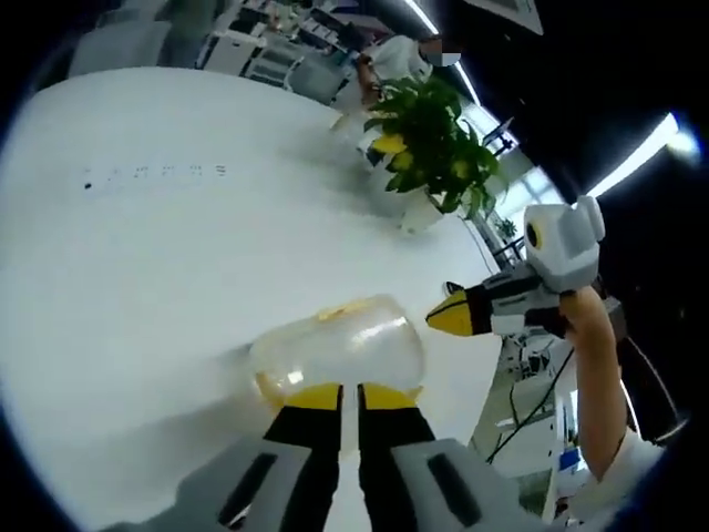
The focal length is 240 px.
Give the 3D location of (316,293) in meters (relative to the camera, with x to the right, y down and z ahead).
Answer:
(-0.042, 0.022, 0.290)

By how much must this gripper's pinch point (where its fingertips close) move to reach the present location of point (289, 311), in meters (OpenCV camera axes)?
(-0.064, -0.010, 0.127)

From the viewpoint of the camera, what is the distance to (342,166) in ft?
1.766

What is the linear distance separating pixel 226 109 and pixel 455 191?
0.533 metres

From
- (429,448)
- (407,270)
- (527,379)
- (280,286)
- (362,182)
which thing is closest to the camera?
(429,448)

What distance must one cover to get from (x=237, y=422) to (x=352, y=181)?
20.66 inches

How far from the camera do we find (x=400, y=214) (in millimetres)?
504

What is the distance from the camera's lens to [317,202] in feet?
1.285

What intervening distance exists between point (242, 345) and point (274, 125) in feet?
1.619

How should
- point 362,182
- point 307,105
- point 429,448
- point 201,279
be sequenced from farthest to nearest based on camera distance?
point 307,105 > point 362,182 > point 201,279 > point 429,448

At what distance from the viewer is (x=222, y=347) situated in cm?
18.4

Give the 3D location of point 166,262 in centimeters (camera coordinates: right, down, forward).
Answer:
(-18.3, -1.3, 18.1)

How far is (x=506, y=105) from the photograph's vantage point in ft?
10.201

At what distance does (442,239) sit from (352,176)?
38.3 cm

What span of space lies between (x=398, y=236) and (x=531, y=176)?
17.064 feet

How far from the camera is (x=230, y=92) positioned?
421 mm

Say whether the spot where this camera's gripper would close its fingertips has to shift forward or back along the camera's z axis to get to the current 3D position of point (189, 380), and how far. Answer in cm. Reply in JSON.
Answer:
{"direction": "forward", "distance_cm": 2.4}

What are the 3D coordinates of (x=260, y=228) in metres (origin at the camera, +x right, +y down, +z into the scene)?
(-0.115, -0.060, 0.282)

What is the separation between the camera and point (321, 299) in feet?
0.952

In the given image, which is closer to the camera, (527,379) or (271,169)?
(271,169)

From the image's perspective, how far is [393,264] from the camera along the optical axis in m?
0.445

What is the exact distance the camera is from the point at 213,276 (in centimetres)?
21.1

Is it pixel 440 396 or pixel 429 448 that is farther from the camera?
pixel 440 396

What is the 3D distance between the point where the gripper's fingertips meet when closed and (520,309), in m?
0.151

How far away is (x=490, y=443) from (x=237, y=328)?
9.344 feet

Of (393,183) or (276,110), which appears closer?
(393,183)

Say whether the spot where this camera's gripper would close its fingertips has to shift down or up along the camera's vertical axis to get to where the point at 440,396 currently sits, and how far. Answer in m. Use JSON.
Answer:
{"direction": "down", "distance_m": 0.155}
